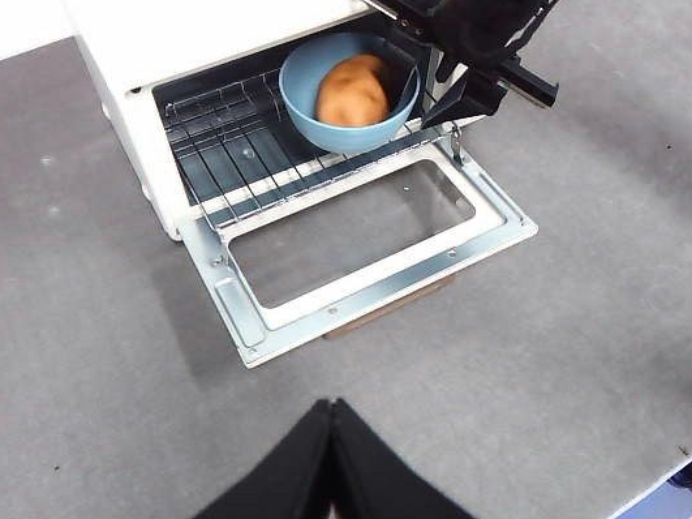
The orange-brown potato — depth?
506 millimetres
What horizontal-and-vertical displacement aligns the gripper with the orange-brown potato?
19 millimetres right and 60 millimetres up
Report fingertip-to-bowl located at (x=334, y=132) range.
411 millimetres
